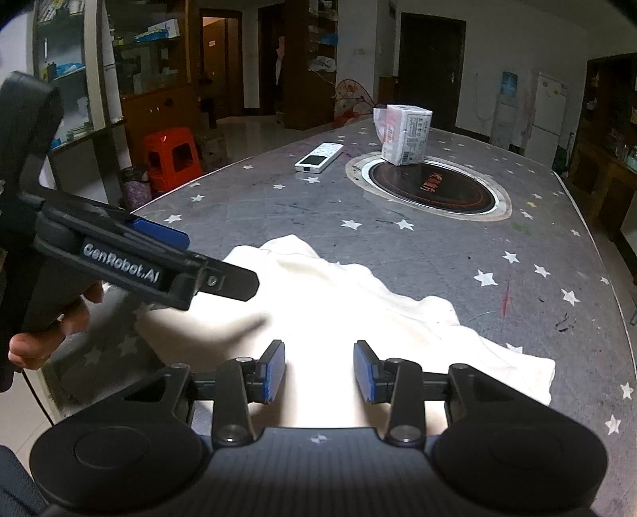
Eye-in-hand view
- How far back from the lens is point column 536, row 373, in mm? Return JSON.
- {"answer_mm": 160}
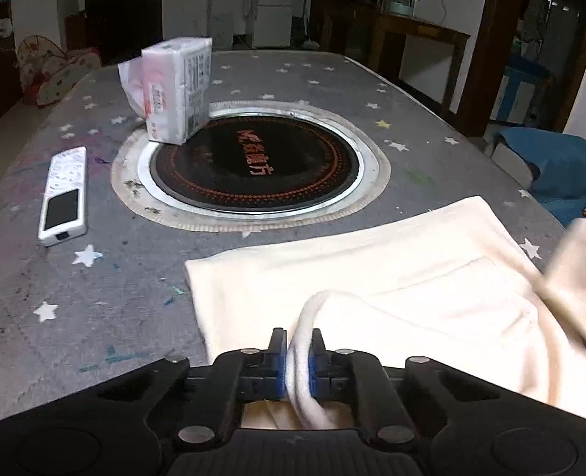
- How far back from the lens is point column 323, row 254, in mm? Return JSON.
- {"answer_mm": 246}
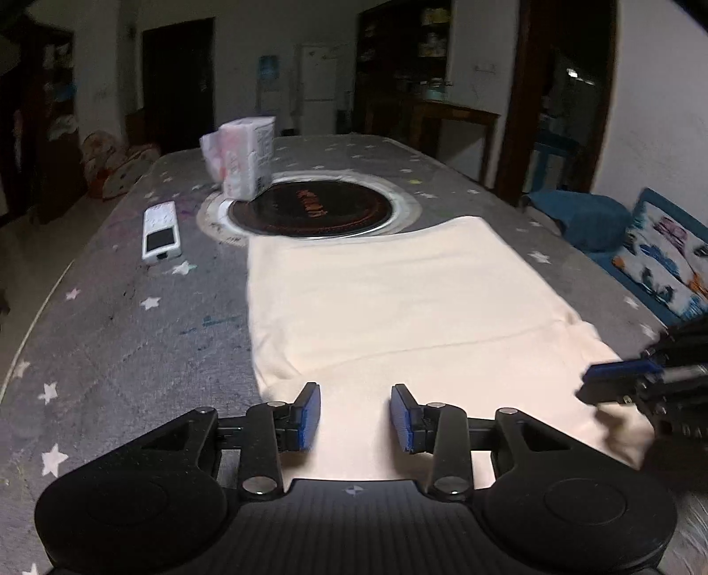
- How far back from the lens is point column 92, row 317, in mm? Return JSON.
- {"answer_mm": 233}
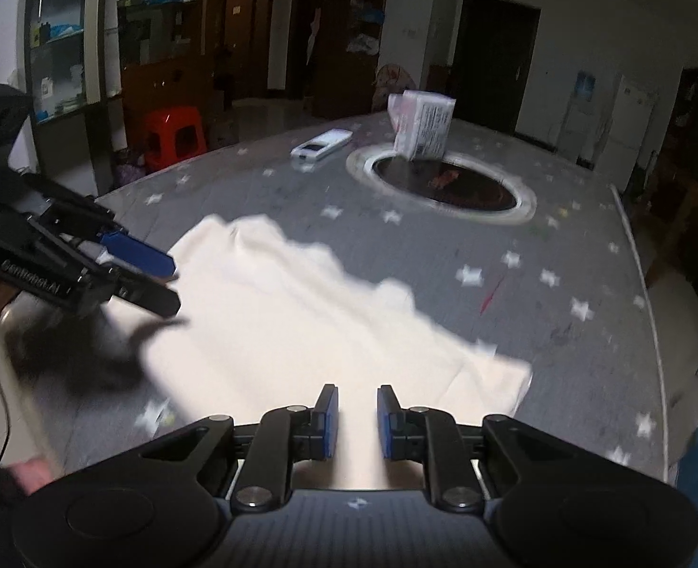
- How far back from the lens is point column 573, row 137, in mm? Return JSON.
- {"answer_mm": 3552}
